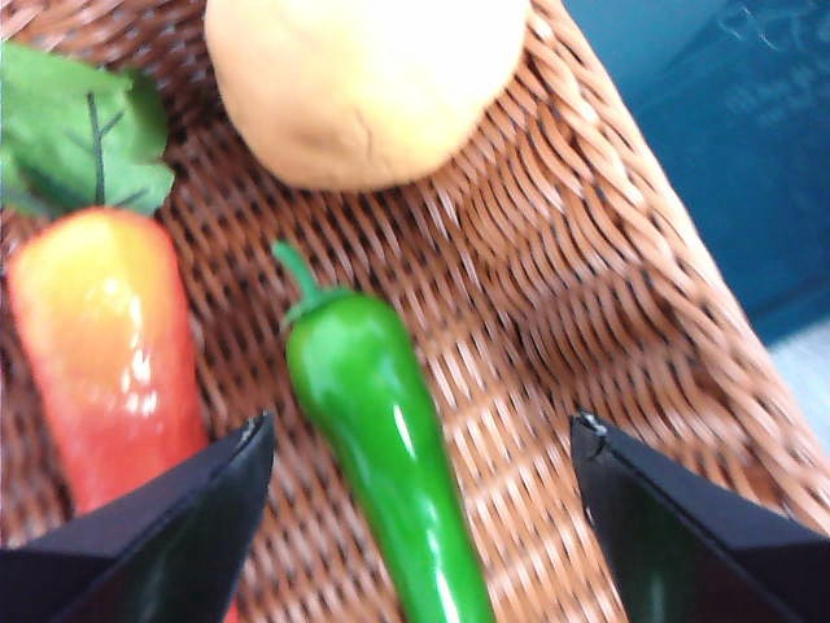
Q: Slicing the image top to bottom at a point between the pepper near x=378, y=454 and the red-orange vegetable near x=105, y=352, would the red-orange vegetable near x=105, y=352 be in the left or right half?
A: Left
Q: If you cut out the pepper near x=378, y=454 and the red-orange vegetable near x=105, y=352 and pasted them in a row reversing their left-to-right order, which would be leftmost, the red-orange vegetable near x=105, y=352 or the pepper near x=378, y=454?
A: The pepper
